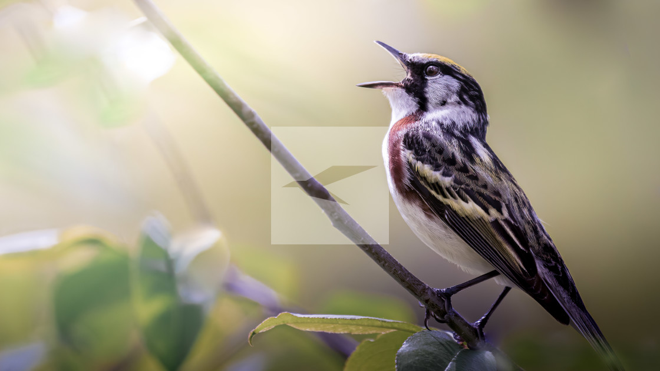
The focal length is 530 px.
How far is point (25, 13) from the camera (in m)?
0.203
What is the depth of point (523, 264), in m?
0.186
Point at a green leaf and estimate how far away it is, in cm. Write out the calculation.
Location: (335, 323)
Opposite edges: (257, 326), (421, 327)
Size in pixels = √((421 - 257)² + (327 - 326)²) = 164 px
Real size ≈ 4.7 cm
Distance = focal length × real size / size in pixels = 530 × 4.7 / 164 = 15.2 cm
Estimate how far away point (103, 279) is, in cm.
18.0
